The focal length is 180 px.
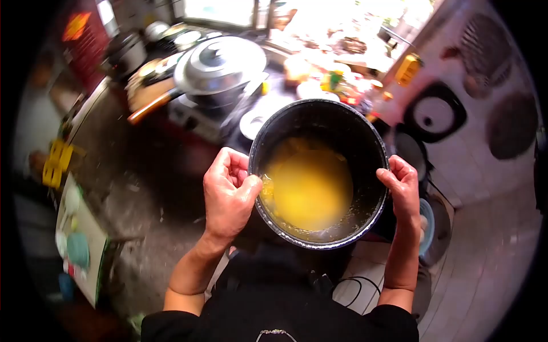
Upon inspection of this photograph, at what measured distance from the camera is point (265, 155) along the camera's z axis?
363 millimetres

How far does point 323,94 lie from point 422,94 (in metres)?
0.44

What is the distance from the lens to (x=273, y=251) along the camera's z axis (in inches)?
34.91

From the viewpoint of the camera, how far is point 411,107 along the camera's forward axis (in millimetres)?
541

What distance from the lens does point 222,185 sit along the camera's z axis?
198 millimetres

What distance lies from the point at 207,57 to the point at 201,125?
26.1 cm

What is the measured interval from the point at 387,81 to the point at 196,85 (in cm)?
76.6

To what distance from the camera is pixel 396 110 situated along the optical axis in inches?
23.19

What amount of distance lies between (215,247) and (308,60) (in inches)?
31.06

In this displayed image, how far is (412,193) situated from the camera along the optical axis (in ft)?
0.73

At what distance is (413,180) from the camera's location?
23.1 centimetres

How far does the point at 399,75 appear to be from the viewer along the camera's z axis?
19.65 inches

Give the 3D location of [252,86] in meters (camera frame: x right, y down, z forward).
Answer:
(-0.114, -0.335, 0.639)

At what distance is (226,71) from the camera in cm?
53.1

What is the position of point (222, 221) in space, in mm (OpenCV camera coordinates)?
(-67, 60, 189)

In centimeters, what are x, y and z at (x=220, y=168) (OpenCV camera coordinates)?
(-7.2, -0.2, 20.4)
